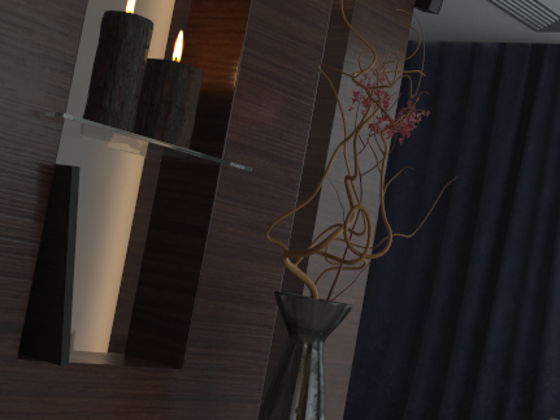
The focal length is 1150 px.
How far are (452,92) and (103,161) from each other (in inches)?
81.3

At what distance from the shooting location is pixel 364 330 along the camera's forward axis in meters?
6.41

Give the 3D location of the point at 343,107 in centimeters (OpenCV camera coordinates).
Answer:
(27, -43, 481)

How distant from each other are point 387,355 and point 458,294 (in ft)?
1.70

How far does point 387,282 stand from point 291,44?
4.86 m

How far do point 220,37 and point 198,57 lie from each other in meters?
0.04

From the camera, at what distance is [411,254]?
6.32 metres

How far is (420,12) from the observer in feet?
19.1

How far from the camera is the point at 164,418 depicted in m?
1.48

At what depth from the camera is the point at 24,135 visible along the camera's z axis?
125 cm

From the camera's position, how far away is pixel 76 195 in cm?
128

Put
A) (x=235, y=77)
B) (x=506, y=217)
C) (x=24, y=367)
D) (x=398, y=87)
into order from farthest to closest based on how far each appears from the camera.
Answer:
(x=506, y=217) → (x=398, y=87) → (x=235, y=77) → (x=24, y=367)

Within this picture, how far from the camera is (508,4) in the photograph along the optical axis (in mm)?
5374

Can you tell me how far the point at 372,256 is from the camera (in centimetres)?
131

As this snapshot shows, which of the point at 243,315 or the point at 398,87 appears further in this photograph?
the point at 398,87

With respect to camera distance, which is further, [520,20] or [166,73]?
[520,20]

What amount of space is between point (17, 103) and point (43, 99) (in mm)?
36

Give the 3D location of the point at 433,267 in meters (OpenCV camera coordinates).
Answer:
(0.84, 0.31, 6.28)

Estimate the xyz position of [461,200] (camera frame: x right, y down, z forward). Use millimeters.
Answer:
(979, -50, 6169)

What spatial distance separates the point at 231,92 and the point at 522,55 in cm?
483

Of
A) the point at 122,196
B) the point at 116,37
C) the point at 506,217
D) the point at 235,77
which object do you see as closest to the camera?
the point at 116,37

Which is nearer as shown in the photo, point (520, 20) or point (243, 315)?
point (243, 315)

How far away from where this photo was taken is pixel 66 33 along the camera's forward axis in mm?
1279
